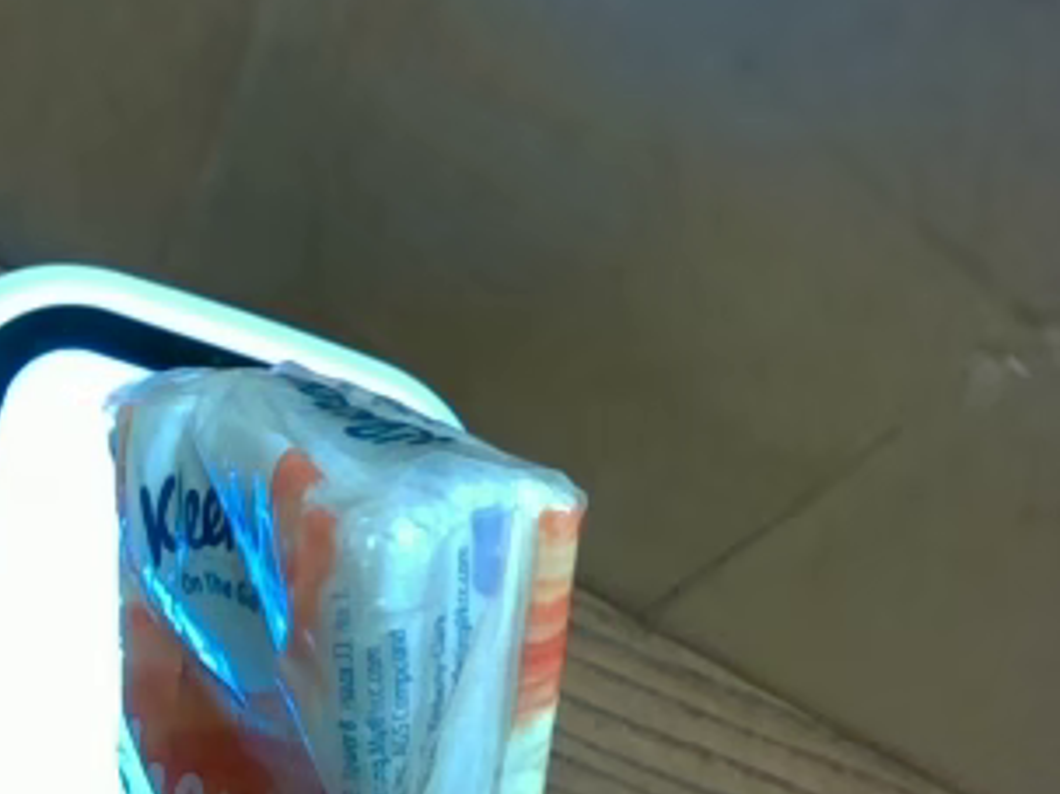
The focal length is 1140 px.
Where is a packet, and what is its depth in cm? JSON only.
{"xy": [348, 547], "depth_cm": 9.0}
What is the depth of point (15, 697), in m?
0.150
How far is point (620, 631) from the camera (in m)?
0.283
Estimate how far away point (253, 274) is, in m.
0.254
